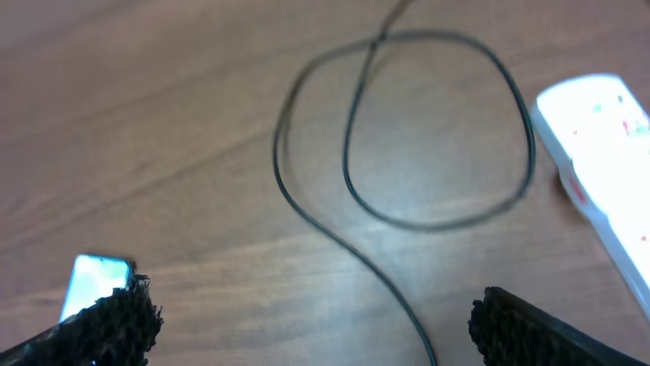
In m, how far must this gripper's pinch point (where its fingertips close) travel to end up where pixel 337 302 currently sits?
0.206

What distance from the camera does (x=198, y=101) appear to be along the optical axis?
0.380m

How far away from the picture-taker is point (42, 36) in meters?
0.484

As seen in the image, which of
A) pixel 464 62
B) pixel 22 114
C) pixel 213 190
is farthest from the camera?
pixel 22 114

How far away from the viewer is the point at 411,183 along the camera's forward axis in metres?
0.296

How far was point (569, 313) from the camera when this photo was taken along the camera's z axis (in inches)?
9.57

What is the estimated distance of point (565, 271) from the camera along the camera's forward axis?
0.250 metres

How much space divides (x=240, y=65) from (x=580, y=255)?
370mm

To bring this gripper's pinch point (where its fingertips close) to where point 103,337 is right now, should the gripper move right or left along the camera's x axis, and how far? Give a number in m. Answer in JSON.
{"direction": "left", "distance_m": 0.048}

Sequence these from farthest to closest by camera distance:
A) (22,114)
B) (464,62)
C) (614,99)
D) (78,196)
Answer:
(22,114) > (78,196) > (464,62) > (614,99)

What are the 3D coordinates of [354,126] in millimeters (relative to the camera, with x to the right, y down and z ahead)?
(32, -53, 323)

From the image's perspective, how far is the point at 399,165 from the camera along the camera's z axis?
0.992 ft

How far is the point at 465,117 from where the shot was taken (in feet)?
0.976

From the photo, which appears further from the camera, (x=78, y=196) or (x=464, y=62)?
(x=78, y=196)

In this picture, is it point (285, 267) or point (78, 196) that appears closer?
point (285, 267)

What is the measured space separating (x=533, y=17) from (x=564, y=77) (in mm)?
66

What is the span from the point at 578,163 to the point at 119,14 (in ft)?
1.836

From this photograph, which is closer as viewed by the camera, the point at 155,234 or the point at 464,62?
the point at 464,62

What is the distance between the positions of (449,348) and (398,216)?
111mm

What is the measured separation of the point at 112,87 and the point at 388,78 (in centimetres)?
35.1

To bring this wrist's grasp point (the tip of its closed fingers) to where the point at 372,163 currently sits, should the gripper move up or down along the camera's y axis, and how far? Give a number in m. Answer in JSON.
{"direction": "up", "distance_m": 0.052}

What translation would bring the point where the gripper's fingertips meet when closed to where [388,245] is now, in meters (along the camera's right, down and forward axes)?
(0.058, 0.021, 0.193)

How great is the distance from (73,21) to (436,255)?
574mm

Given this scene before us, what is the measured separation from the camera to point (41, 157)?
42.5 centimetres

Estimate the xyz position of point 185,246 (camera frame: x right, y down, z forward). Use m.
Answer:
(-0.141, 0.067, 0.339)

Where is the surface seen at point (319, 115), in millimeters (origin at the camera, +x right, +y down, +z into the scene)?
(-3, -67, 335)

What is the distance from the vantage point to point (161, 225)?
13.88 inches
